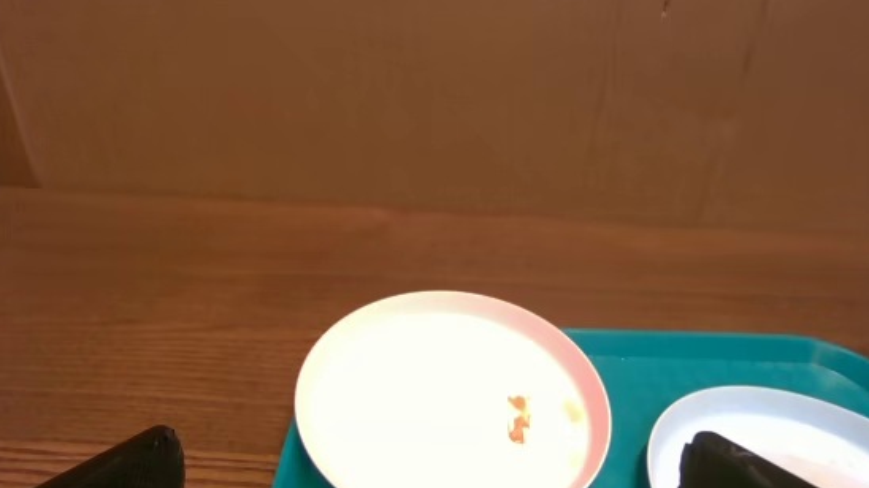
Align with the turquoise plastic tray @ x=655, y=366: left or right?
My answer: right.
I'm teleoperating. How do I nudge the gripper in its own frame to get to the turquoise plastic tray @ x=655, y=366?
It's 16.6 cm to the right, 16.0 cm down and 24.3 cm forward.
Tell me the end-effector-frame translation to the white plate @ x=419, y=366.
The hand-frame displacement from the fingertips to the white plate @ x=419, y=366 is 1.0 cm to the left, 14.0 cm down and 21.7 cm forward.
